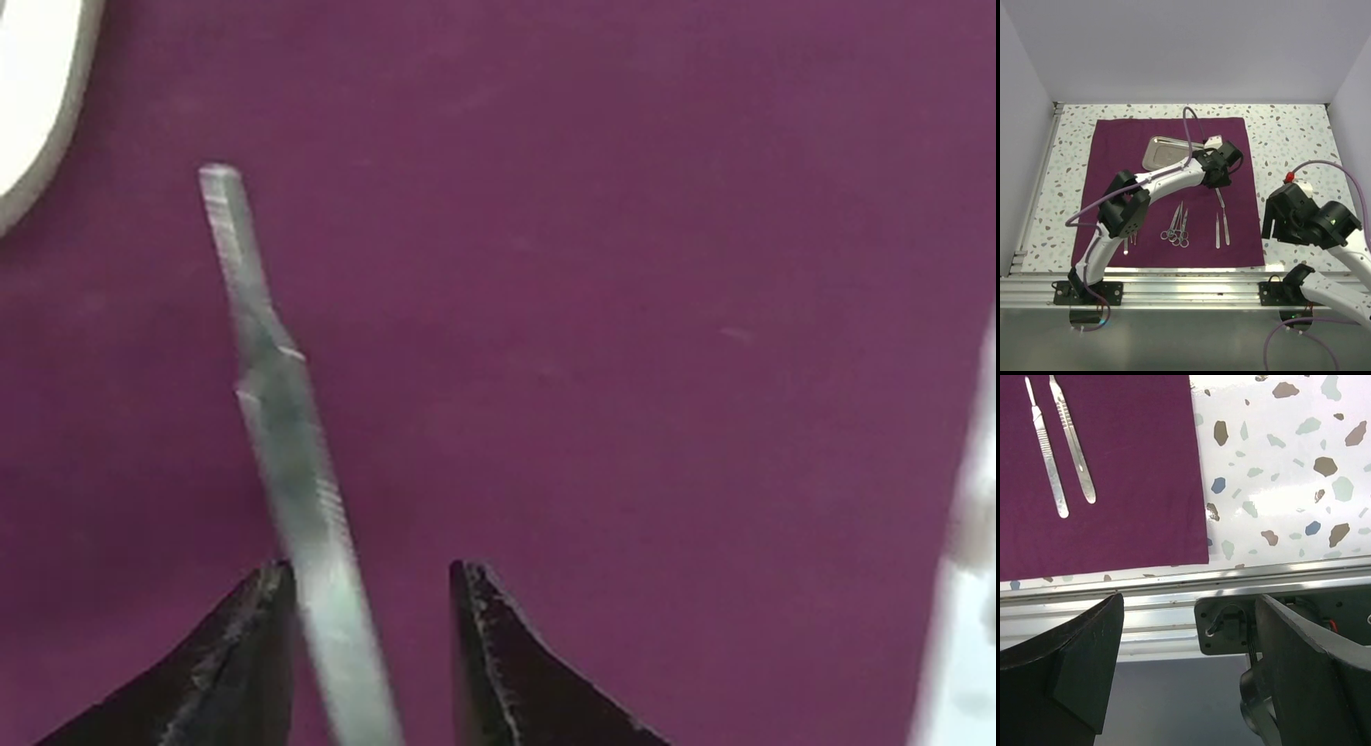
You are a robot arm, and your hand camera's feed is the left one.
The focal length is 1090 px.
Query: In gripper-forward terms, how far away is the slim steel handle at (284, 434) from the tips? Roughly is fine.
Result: 4 cm
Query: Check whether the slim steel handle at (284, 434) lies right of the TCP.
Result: No
